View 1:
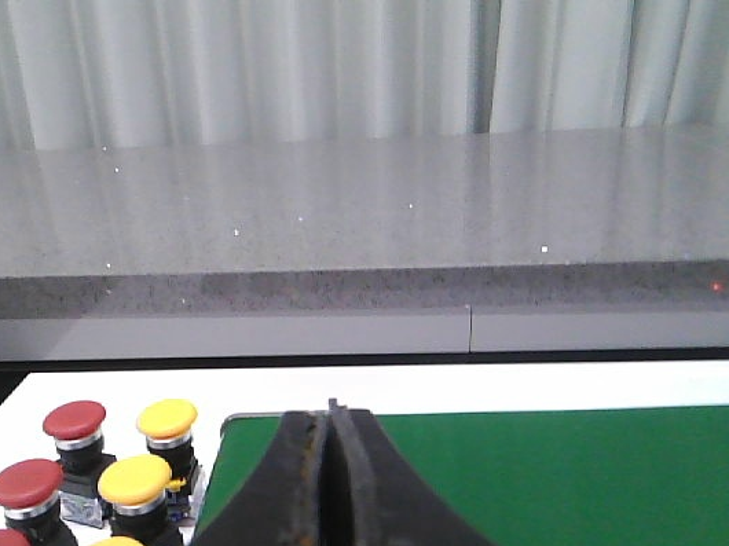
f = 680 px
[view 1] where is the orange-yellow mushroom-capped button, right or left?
left

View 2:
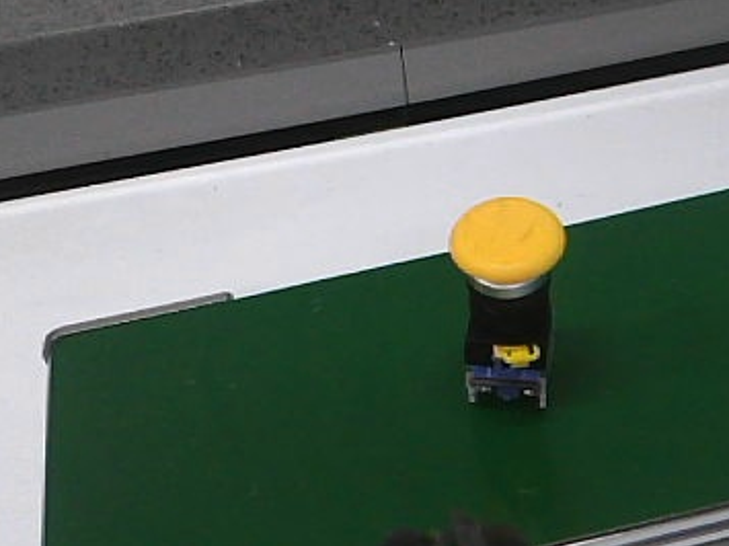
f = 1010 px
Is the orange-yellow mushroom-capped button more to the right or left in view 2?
right

